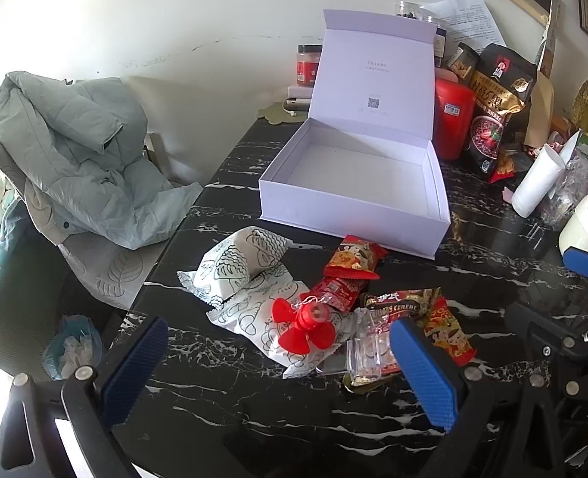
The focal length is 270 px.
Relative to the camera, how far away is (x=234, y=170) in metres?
0.421

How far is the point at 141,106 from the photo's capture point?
0.716 metres

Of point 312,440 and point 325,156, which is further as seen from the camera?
point 325,156

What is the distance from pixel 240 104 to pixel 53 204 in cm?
59.1

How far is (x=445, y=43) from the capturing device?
408 millimetres

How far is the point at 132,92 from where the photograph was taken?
67.5 cm

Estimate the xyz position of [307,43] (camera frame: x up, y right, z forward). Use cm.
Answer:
(48.8, 4.1, 53.1)

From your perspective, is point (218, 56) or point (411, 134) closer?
point (411, 134)

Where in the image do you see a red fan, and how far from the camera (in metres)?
[302,326], 0.182 metres

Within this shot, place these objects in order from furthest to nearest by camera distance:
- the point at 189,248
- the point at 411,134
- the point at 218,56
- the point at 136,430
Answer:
the point at 218,56 → the point at 411,134 → the point at 189,248 → the point at 136,430

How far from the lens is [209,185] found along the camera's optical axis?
1.297 feet

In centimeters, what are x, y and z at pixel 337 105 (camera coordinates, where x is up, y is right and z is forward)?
(23.6, 8.0, 42.4)

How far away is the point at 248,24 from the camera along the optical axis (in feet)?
1.673

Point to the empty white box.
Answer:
(352, 193)

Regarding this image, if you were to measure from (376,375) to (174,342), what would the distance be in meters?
0.182

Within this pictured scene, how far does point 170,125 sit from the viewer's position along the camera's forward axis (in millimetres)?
764

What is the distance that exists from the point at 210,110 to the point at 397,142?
0.569m

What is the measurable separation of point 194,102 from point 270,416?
2.671 ft

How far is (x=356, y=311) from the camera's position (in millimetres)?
204

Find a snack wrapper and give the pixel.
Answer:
(400,303)
